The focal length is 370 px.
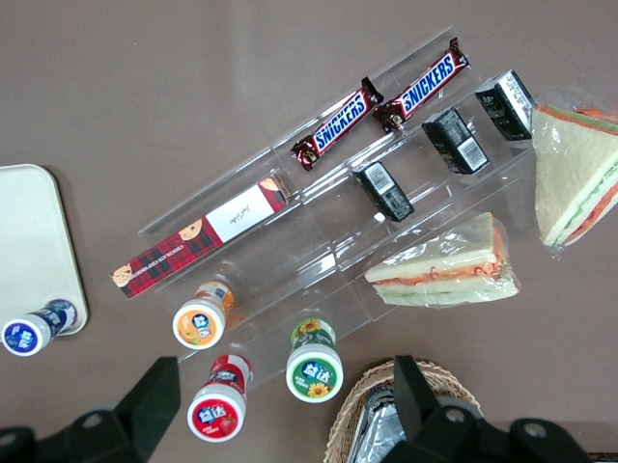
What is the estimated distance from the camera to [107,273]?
1.880ft

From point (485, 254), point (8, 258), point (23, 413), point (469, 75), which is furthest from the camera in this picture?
point (23, 413)

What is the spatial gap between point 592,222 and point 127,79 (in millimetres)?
598

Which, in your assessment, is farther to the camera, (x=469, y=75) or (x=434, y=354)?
(x=434, y=354)

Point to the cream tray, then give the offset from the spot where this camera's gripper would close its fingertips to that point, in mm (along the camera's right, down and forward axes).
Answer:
(33, 223), offset (-413, -66, 402)

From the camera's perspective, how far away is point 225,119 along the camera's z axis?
530mm

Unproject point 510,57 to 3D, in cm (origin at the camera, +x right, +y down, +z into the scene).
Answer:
(27.4, -24.4, 51.3)

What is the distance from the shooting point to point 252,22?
19.92 inches

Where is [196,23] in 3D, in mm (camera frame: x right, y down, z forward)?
(-160, -287, 506)

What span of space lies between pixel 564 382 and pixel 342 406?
36.8 cm

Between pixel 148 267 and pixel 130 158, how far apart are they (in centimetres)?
18.5

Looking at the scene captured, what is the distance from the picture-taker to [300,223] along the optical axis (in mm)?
555

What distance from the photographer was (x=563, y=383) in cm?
60.7

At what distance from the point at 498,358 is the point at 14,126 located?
81.7 centimetres

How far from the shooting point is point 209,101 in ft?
1.724

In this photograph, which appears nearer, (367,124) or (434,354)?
(367,124)

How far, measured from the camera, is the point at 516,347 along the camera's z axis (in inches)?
23.43

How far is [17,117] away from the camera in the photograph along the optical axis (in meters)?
0.529
